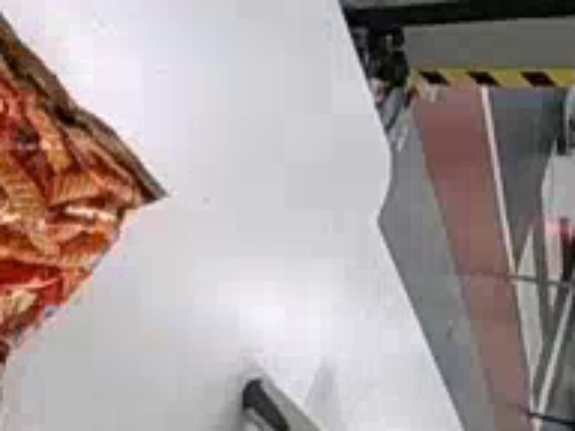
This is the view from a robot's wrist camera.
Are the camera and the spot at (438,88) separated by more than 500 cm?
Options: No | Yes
No
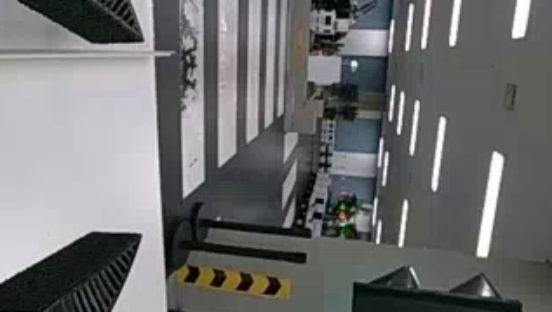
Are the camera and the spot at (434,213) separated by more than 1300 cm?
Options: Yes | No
No
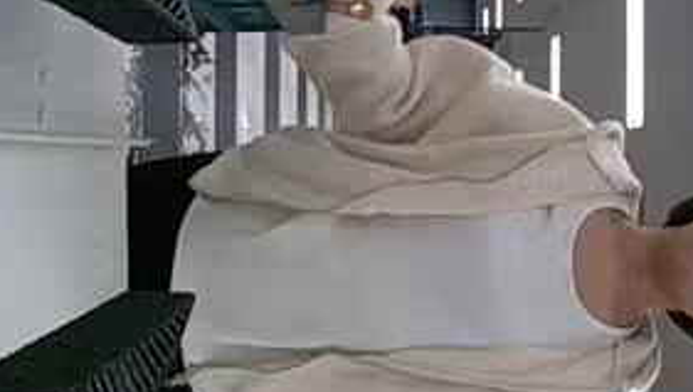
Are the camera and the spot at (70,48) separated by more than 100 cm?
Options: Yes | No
No
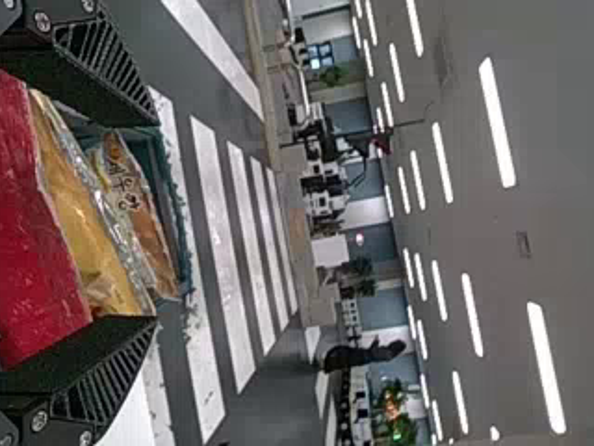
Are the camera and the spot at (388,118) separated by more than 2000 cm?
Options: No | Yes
No
